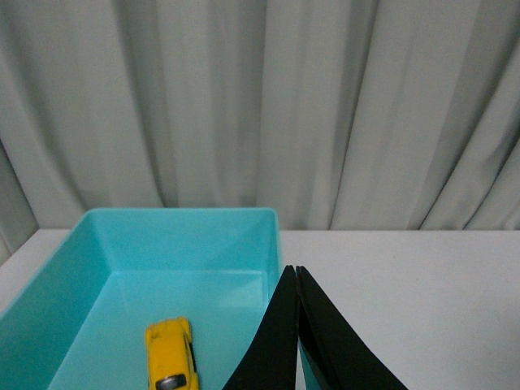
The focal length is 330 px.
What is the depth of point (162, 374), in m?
0.29
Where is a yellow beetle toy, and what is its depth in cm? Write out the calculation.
Location: (171, 366)
Opposite edges: (147, 357), (192, 353)
Size in pixels = √((192 - 147)² + (357 - 353)²) = 45 px
Physical size ≈ 4.2 cm
Distance from the camera = focal length × physical size / size in pixels = 330 × 4.2 / 45 = 30.8 cm
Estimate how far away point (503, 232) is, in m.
0.55
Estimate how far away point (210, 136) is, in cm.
43.7
